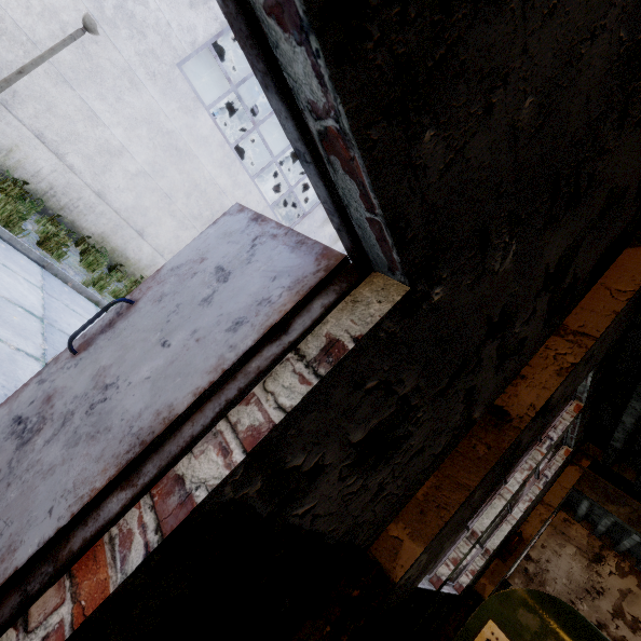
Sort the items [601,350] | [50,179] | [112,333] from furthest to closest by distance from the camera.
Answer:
1. [50,179]
2. [601,350]
3. [112,333]

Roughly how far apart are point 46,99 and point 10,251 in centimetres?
470

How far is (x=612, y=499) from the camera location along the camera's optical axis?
6.36 metres

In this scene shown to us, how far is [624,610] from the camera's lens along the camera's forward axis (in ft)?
30.1

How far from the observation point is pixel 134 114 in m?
8.53

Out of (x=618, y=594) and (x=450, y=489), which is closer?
(x=450, y=489)

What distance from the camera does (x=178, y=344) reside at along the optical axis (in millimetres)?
1596

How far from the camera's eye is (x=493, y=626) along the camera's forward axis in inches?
146

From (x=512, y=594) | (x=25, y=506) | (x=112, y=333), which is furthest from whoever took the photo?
(x=512, y=594)

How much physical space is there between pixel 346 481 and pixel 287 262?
3.57 feet

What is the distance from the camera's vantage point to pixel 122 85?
26.8ft

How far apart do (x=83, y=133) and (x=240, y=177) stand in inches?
156

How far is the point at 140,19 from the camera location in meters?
7.85

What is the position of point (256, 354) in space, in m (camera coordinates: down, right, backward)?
(0.14, -0.26, -1.39)

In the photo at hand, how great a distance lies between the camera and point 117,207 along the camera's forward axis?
30.1 feet

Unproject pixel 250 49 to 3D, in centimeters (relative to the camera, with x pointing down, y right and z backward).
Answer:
(-69, -18, -88)

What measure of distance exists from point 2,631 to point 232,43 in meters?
16.3

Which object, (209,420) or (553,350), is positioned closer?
(209,420)

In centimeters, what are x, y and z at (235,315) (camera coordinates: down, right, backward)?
(-2, -38, -154)

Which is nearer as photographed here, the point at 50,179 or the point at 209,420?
the point at 209,420

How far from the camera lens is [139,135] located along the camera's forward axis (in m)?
8.76

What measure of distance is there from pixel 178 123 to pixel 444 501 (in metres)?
10.4

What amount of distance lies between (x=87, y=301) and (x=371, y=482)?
6.34 meters
